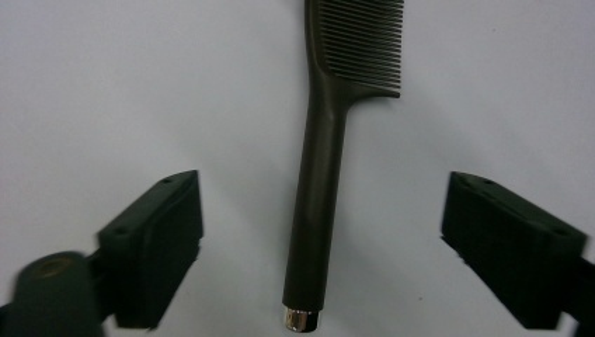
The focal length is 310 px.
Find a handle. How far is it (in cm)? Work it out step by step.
Position in the image: (324, 125)
Endpoints: (302, 310), (328, 98)
Size in pixels = √((328 − 302)² + (310 − 98)²) = 214 px
True size ≈ 9.3 cm
Distance = focal length × true size ÷ size in pixels = 310 × 9.3 ÷ 214 = 13.5 cm
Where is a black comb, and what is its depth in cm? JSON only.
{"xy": [354, 28], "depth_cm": 14.7}
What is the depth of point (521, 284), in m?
0.069
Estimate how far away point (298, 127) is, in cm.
15.2
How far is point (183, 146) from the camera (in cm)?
14.7
